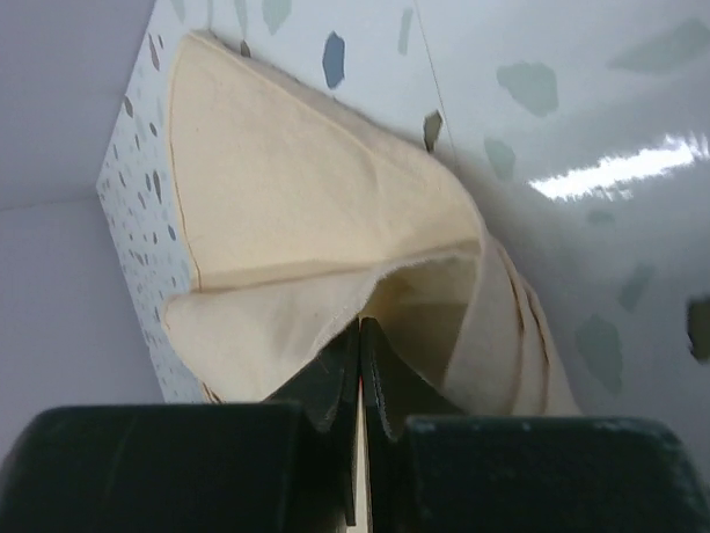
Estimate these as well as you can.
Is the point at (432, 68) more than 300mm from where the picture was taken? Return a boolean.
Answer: False
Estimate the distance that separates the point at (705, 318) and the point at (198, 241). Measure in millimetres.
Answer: 236
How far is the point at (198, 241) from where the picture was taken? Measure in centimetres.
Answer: 25.8
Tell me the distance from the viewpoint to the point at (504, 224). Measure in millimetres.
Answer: 106
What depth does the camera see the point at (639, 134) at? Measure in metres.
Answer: 0.079
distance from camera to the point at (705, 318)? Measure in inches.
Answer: 3.1
